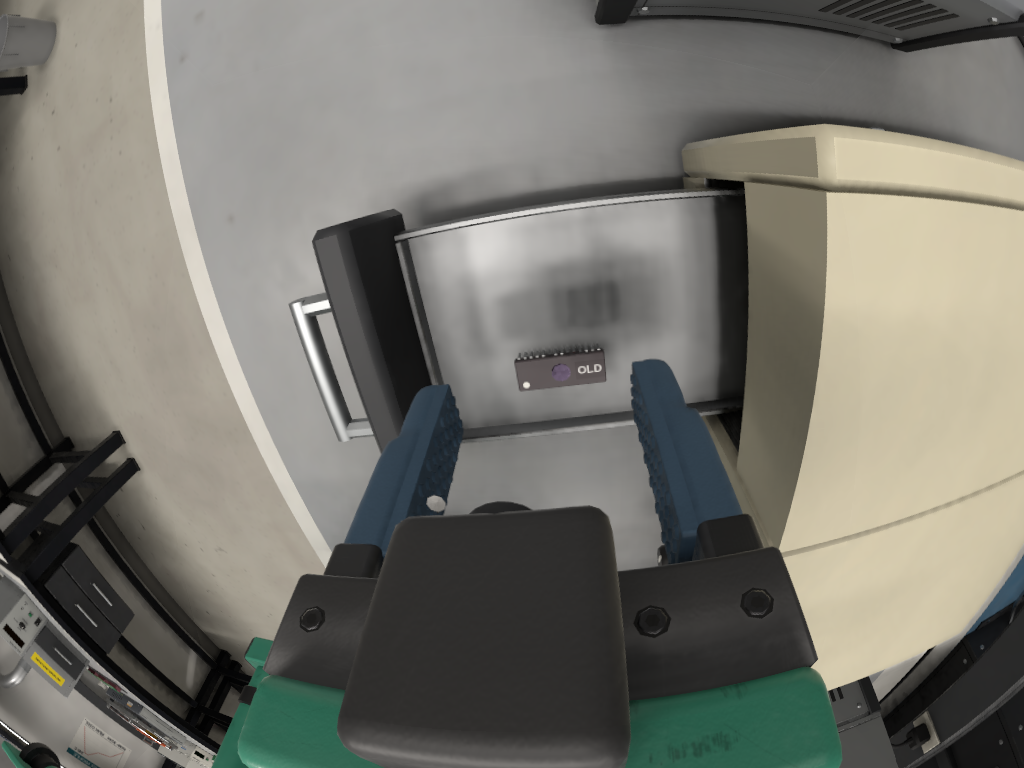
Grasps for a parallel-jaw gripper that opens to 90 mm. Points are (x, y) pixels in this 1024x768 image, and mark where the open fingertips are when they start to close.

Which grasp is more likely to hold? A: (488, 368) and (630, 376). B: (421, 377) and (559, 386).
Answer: A

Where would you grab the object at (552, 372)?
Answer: [[555, 323], [564, 403]]

